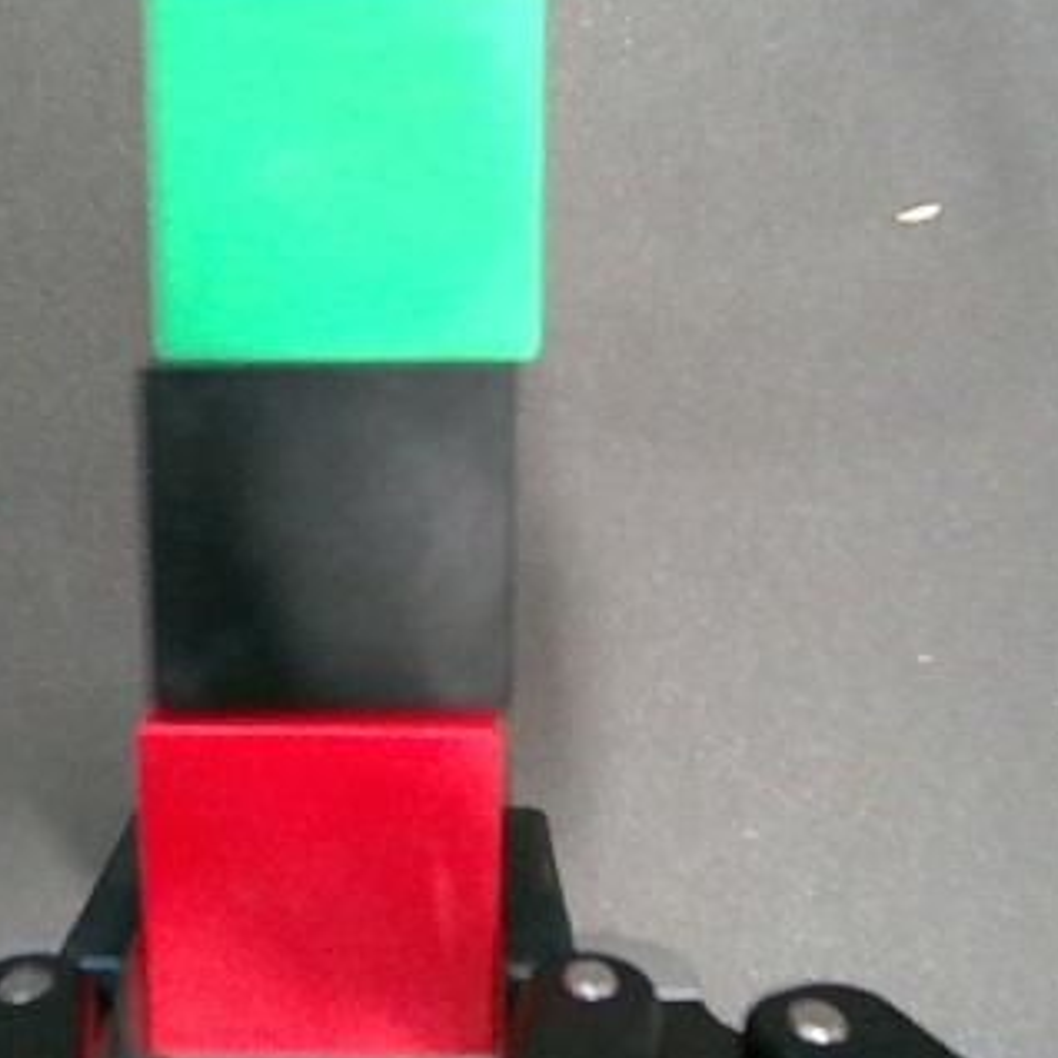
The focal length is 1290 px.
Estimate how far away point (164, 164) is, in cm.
12.1
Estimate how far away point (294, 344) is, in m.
0.12
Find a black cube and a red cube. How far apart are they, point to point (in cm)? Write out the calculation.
Black cube: pixel (327, 527), depth ≈ 12.8 cm
Red cube: pixel (321, 876), depth ≈ 12.7 cm
Gap across the image ≈ 3.4 cm
Depth gap = 12.8 - 12.7 = 0.1 cm
Distance = √(gap across the image² + depth gap²) = √(3.4² + 0.1²) = 3.4 cm
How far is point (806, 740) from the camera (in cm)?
16.7
